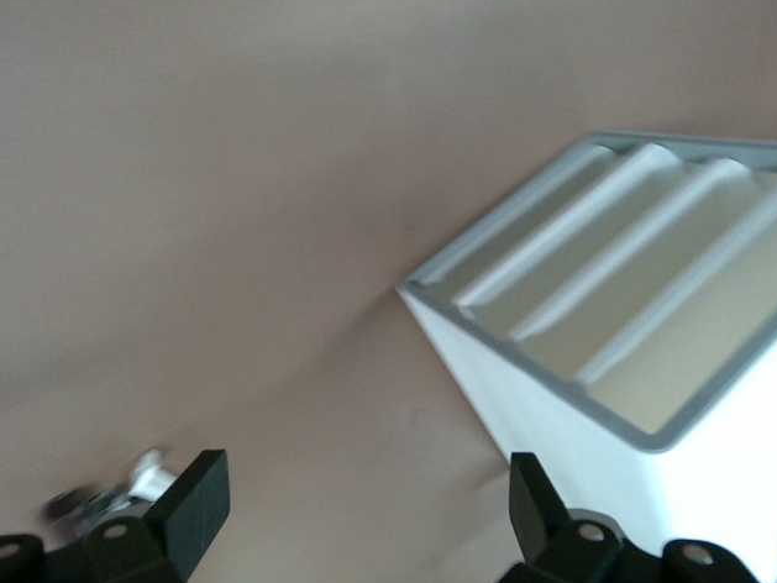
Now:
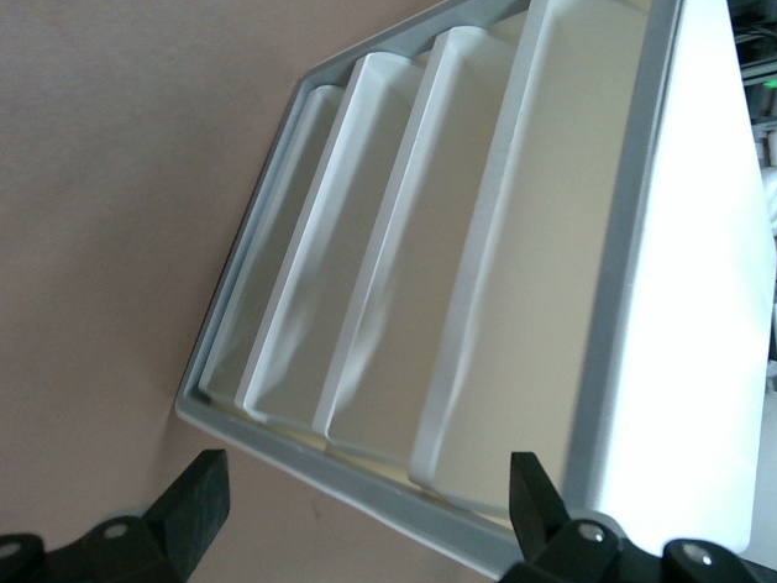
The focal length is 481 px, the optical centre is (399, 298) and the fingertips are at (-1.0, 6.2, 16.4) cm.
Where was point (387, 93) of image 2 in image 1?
[648, 175]
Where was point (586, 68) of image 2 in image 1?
out of view
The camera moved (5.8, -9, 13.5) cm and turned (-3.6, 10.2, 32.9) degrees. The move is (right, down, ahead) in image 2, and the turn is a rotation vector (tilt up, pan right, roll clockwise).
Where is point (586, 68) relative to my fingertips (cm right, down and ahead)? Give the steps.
Same point in image 1: out of view, so can't triangulate
Estimated depth ≈ 22.4 cm
Right of the camera = (x - centre x) * depth / focal length = (586 - 399) * 22.4 / 481 = 8.7 cm
Down from the camera = (y - centre y) * depth / focal length = (68 - 298) * 22.4 / 481 = -10.7 cm
From the fingertips = (right, down, depth) - fingertips = (8.7, -10.7, 22.4) - (-1.0, 6.2, 16.4) = (9.7, -16.9, 6.0) cm
Between the fingers? no
